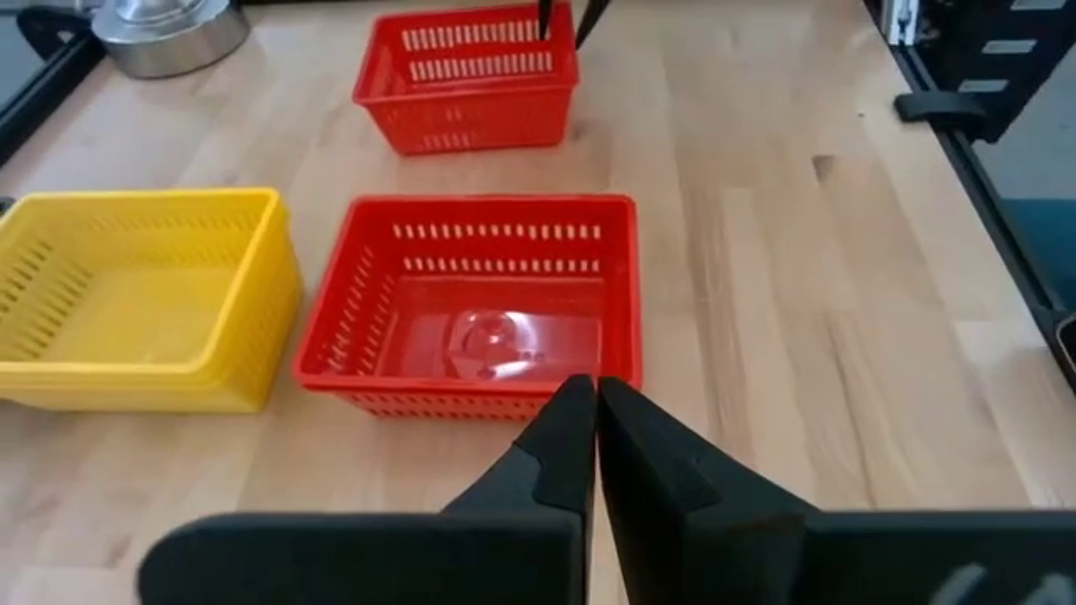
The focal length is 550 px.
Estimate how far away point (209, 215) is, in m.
0.306
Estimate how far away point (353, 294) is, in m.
0.282
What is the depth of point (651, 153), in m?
0.391
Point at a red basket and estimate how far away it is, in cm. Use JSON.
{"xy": [476, 305], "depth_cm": 31.9}
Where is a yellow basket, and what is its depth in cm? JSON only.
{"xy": [152, 284], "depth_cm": 33.8}
